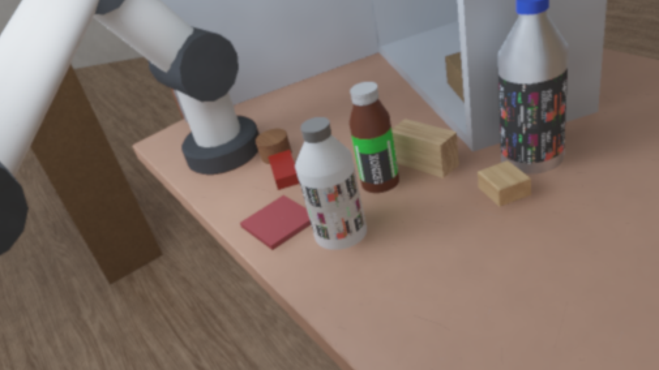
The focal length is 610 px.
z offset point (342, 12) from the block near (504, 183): 13.5 in
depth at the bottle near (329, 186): 25.1 in
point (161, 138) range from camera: 39.7 in
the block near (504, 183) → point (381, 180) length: 5.5 in
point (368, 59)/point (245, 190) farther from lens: point (368, 59)
